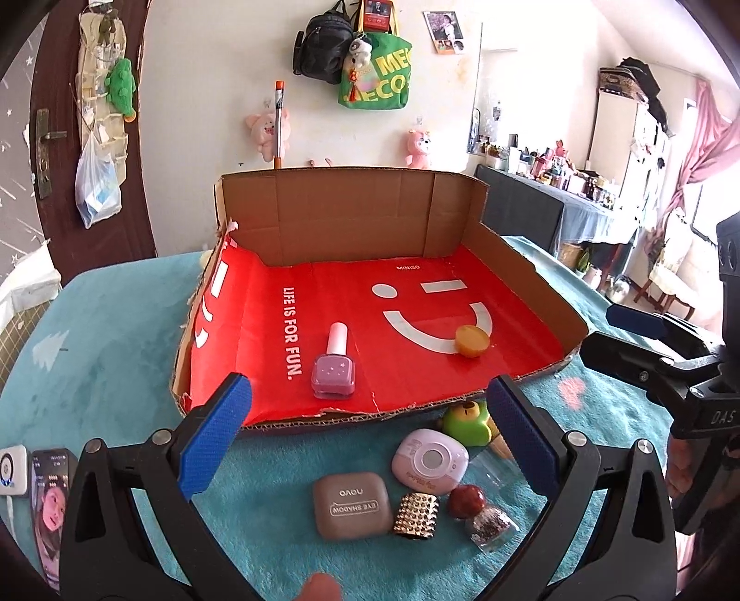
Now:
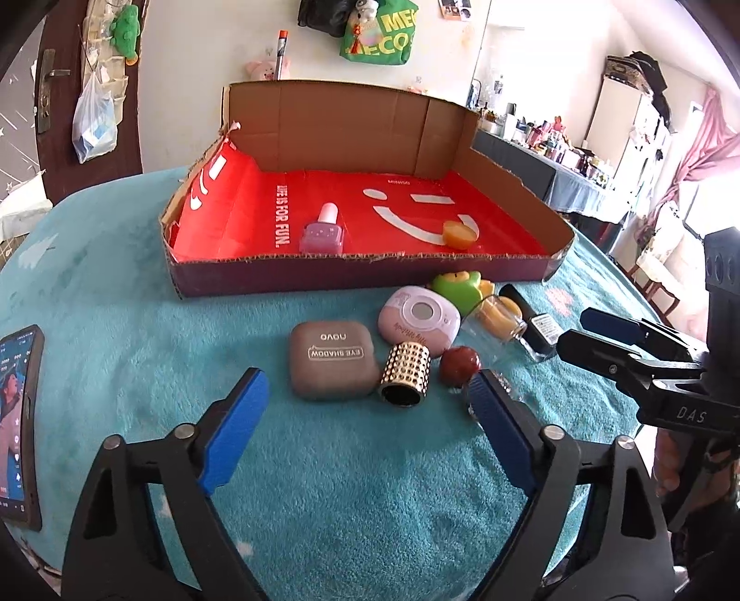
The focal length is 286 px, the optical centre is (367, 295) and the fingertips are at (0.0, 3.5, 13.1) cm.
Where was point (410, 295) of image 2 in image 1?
[421, 443]
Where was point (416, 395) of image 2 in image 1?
[425, 538]
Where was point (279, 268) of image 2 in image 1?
[295, 428]
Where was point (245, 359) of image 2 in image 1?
[274, 505]
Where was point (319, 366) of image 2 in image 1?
[341, 521]
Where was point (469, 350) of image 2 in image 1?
[473, 488]
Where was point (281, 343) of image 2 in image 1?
[304, 489]
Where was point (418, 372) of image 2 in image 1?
[426, 521]
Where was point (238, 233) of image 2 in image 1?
[249, 365]
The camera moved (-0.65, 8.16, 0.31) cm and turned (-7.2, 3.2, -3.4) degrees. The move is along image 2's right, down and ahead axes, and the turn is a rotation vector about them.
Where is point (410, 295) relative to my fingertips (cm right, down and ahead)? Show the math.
Same point in image 1: (421, 443)
Lens distortion: too large to triangulate
Depth by eye ≈ 18.8 cm
Right of the camera = (x − centre x) × depth ÷ focal length = (410 − 367) × 18.8 ÷ 286 = 2.8 cm
Down from the camera = (y − centre y) × depth ÷ focal length = (295 − 295) × 18.8 ÷ 286 = 0.0 cm
From the fingertips = (right, down, depth) − fingertips = (2.8, 0.0, 18.8) − (0.0, 3.5, 13.1) = (2.8, -3.5, 5.7) cm
Would closing now pinch that exact spot? no
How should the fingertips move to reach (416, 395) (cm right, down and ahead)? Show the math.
Same point in image 1: (425, 538)
Lens distortion: too large to triangulate
Depth by eye ≈ 14.8 cm
Right of the camera ≈ 2.7 cm
Down from the camera ≈ 5.5 cm
From the fingertips = (right, down, depth) − fingertips = (2.7, 5.5, 14.8) − (0.0, 3.5, 13.1) = (2.7, 2.0, 1.7) cm
Would closing now pinch that exact spot? no
